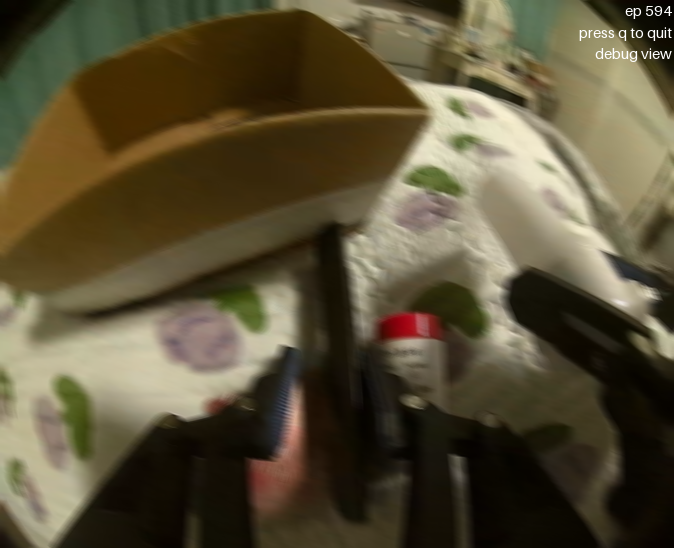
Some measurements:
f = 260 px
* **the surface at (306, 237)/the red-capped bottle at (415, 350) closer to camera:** The red-capped bottle at (415, 350)
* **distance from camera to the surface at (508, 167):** 6.2 inches
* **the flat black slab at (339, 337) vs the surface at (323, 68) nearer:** The flat black slab at (339, 337)
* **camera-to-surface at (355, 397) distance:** 3.8 inches
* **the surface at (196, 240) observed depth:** 3.9 inches
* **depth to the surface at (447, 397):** 4.5 inches
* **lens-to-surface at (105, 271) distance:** 3.3 inches
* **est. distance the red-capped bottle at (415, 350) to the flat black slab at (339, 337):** 1.3 inches
